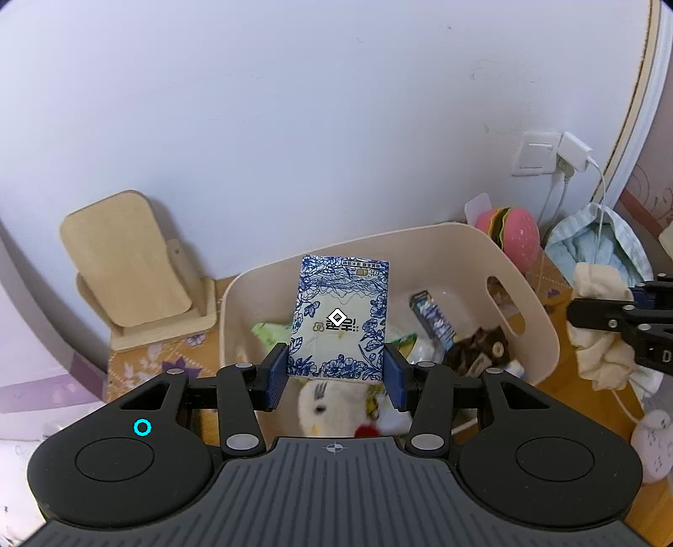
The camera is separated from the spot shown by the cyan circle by 5.7 centimeters.
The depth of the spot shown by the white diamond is 13.6 centimeters.
